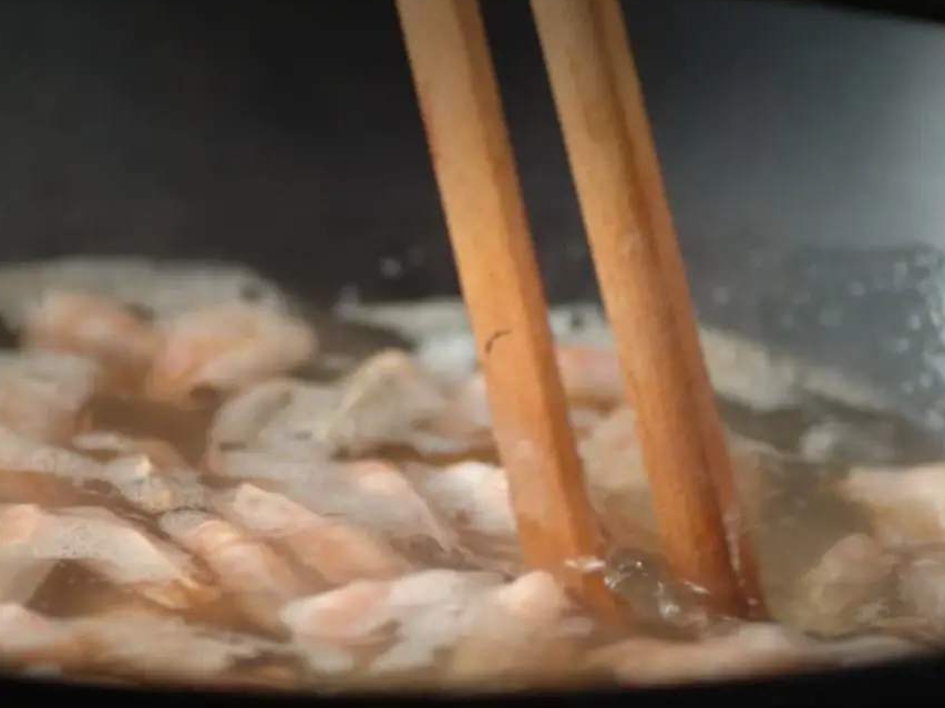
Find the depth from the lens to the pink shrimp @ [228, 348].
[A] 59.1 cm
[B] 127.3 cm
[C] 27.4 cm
C

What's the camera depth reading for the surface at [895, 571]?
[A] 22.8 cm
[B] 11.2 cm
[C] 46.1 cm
A

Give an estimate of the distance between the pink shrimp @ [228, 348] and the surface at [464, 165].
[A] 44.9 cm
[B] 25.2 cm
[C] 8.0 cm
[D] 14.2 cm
C

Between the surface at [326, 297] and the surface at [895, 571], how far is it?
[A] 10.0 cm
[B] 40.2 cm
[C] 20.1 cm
A

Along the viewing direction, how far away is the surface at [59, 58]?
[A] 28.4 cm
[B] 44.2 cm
A

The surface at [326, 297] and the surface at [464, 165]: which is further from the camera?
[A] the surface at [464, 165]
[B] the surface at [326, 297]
B

